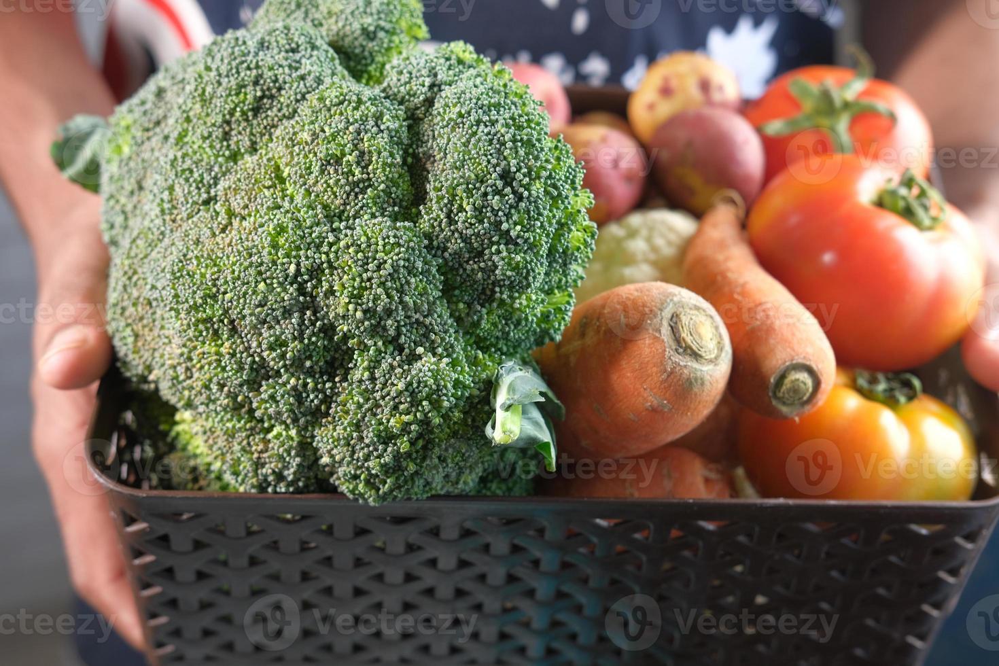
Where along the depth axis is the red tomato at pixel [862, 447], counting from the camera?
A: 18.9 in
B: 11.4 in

B

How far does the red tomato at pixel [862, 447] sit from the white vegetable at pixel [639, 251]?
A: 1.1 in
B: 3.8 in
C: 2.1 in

B

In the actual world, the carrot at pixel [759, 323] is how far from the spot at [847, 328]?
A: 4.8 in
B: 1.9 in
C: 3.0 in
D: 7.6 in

B

